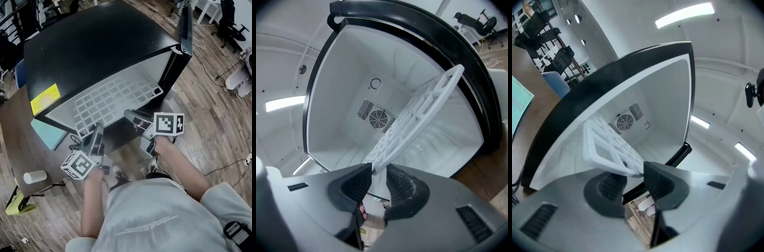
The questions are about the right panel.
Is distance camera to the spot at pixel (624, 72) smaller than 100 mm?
Yes
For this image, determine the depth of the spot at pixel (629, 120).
The distance between the lens and the spot at pixel (629, 120) is 338 mm.
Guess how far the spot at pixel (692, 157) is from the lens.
The spot at pixel (692, 157) sits 2390 mm from the camera.
